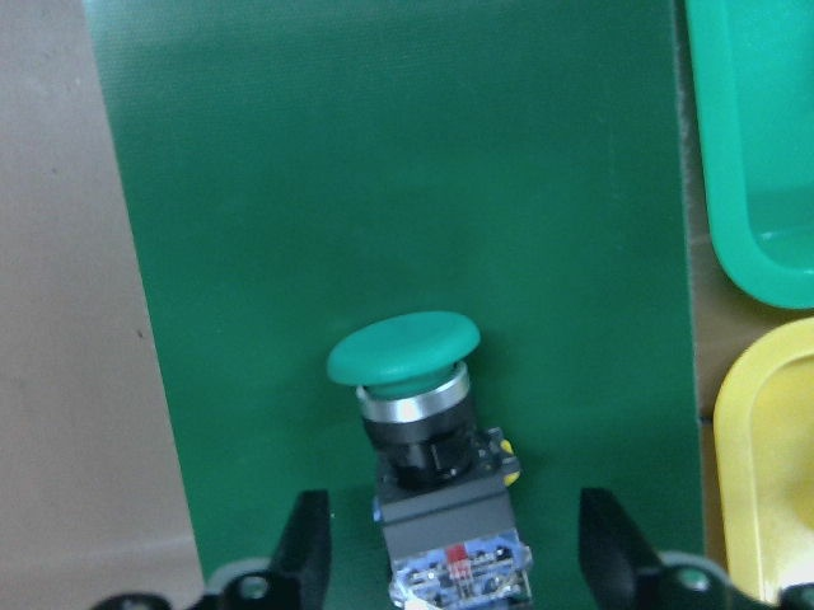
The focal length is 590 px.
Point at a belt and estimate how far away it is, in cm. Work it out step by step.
Position in the image: (383, 153)
Opposite edges: (151, 314), (689, 288)
Apparent size = √((689 − 151)² + (314 − 288)²) = 539 px
Physical size ≈ 14.7 cm
Distance from the camera = focal length × physical size / apparent size = 590 × 14.7 / 539 = 16.1 cm
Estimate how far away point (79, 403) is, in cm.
22.9
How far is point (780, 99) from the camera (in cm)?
22.9
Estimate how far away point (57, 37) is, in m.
0.208
